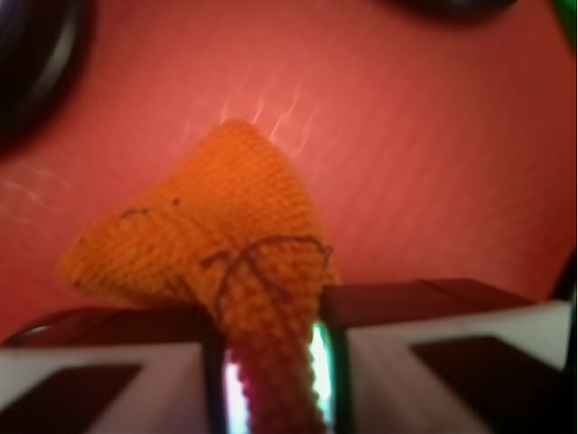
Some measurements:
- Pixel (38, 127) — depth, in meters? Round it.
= 0.08
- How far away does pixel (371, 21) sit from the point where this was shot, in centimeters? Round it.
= 10
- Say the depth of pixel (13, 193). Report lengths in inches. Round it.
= 3
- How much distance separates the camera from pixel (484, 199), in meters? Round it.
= 0.11
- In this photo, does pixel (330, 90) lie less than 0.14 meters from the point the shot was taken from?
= yes
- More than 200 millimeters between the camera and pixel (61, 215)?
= no
